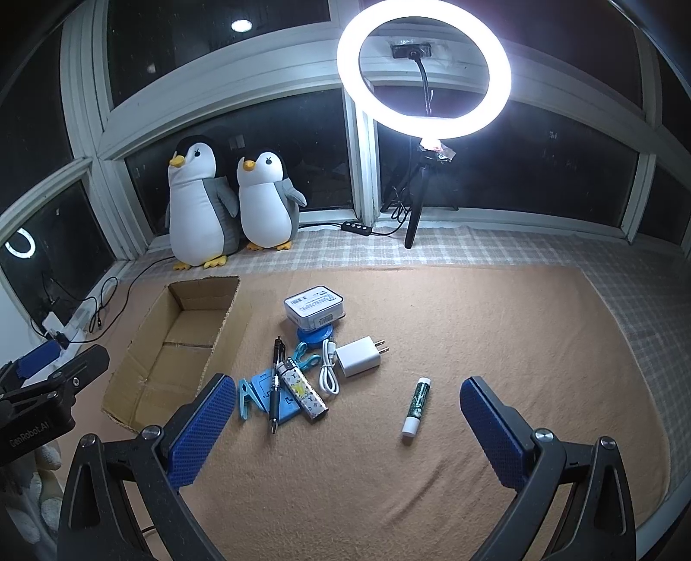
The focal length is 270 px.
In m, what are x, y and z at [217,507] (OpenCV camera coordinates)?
(-0.140, 0.225, 0.197)

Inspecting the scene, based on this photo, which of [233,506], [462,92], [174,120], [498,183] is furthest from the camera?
[498,183]

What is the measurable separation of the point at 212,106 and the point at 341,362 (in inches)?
21.65

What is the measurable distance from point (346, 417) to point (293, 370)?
0.278 feet

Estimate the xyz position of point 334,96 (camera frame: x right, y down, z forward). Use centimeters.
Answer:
(-2.7, -41.0, 42.5)

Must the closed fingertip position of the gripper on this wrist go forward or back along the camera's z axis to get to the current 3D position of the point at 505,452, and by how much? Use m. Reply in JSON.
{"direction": "back", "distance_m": 0.065}

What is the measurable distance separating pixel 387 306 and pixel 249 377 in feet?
0.729

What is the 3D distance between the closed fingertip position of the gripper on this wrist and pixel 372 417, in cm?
17.5

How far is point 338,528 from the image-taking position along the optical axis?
7.30 inches

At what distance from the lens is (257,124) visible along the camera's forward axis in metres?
0.464

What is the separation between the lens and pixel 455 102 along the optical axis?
0.381 m

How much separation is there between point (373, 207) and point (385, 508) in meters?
0.541

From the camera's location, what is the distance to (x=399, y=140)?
18.24 inches

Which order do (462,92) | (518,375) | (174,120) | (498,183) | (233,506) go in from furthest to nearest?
(498,183)
(174,120)
(462,92)
(518,375)
(233,506)

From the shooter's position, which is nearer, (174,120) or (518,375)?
(518,375)

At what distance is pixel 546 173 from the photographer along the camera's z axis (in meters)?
0.472

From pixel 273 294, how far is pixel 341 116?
38.6 cm

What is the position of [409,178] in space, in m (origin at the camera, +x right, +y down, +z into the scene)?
(0.121, -0.237, 0.471)

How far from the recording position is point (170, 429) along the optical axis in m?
0.067

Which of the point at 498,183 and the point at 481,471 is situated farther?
the point at 498,183

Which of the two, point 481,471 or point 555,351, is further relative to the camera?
point 555,351

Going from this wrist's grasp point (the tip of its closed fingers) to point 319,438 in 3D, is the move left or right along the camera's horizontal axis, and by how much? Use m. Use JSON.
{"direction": "left", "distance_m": 0.032}

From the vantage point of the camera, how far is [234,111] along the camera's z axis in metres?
0.438

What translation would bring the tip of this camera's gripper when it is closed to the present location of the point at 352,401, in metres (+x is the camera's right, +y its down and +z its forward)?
(0.005, 0.081, 0.161)

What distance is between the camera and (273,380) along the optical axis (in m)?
0.302

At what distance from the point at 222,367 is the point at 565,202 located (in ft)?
2.809

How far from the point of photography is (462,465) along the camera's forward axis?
8.60 inches
